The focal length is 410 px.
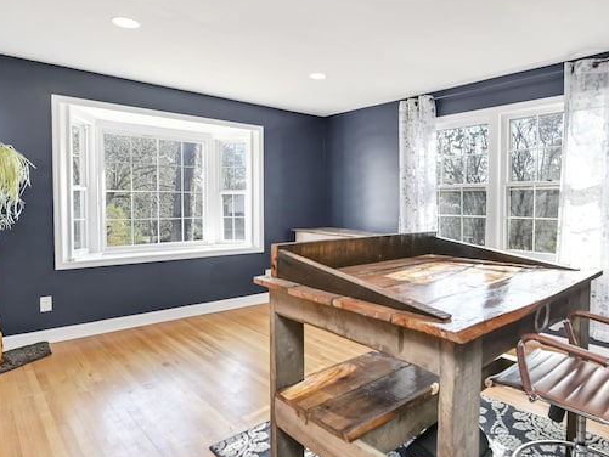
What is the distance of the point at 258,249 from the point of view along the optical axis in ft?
16.2

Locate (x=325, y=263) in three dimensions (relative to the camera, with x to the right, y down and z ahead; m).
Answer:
(0.09, 0.15, 1.77)

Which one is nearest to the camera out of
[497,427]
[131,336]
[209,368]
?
[497,427]

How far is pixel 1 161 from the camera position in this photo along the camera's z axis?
9.89 feet

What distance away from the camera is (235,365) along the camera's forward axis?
311cm

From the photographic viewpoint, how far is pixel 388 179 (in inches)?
184

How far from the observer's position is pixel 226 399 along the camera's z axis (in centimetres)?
259

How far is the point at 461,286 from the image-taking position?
1.48m

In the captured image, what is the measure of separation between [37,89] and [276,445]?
11.2ft

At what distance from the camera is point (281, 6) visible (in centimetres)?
241

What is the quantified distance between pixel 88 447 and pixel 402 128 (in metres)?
3.78

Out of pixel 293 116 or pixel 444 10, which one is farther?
pixel 293 116

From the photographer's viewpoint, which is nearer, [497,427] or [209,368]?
[497,427]

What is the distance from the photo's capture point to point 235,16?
8.37 feet

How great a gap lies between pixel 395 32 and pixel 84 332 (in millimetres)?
3598

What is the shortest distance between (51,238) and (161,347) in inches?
51.9

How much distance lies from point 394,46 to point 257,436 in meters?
2.74

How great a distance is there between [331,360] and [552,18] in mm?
2796

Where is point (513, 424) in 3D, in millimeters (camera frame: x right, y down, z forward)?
(1149, 1077, 2161)

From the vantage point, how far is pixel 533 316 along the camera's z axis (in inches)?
57.2

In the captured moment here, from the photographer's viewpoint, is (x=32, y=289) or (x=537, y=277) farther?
(x=32, y=289)

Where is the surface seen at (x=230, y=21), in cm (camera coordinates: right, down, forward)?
(-47, -132, 262)

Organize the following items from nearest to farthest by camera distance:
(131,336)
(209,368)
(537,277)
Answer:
(537,277)
(209,368)
(131,336)
